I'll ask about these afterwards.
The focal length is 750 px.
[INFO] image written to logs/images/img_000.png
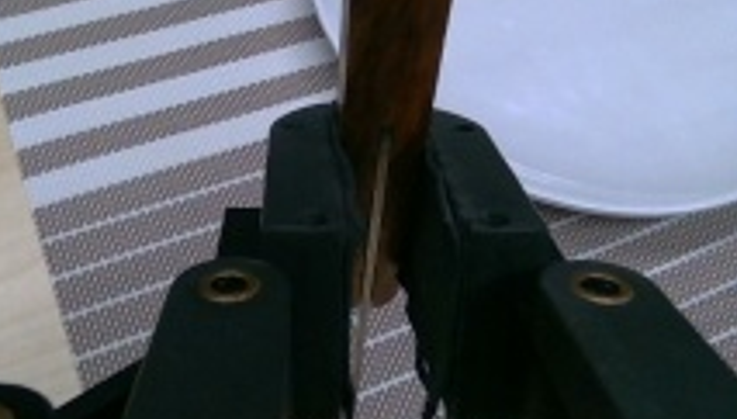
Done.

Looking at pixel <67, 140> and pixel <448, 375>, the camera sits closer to pixel <448, 375>.
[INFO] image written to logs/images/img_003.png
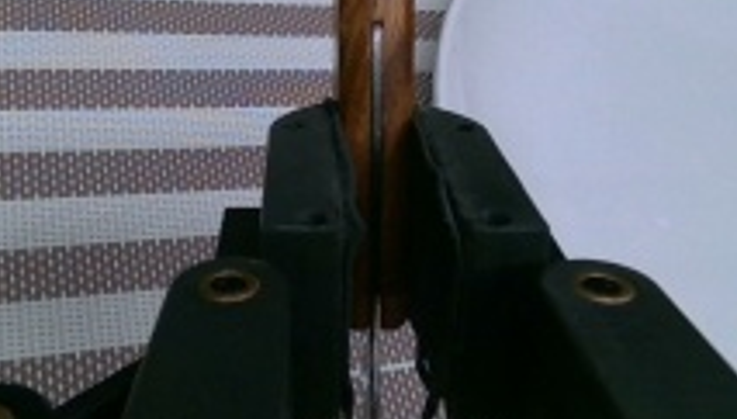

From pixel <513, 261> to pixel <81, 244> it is 10.8 cm.
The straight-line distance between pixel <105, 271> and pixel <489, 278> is 10.2 cm.
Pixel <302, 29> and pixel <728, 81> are 14.6 cm apart.
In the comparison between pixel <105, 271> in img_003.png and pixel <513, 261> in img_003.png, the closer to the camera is pixel <513, 261> in img_003.png.
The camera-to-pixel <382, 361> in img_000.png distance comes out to 22.1 cm.
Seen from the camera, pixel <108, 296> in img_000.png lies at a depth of 21.7 cm.
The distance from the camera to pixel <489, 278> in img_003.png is 7.9 cm.
